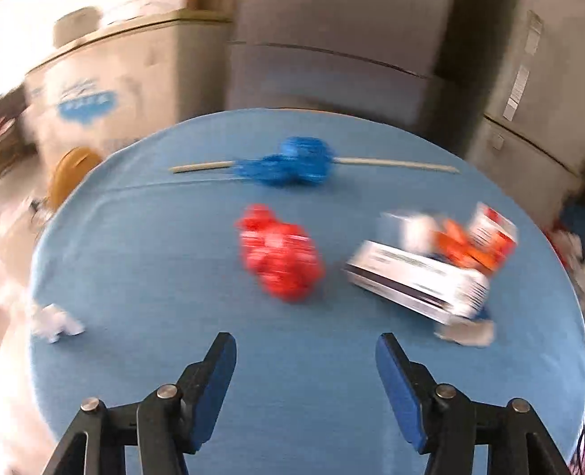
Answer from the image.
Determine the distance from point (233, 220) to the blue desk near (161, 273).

Approximately 103 millimetres.

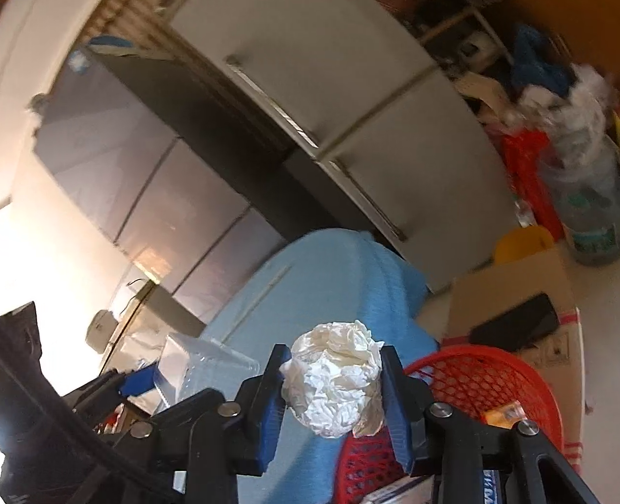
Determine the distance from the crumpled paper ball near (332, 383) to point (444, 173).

Approximately 948 millimetres.

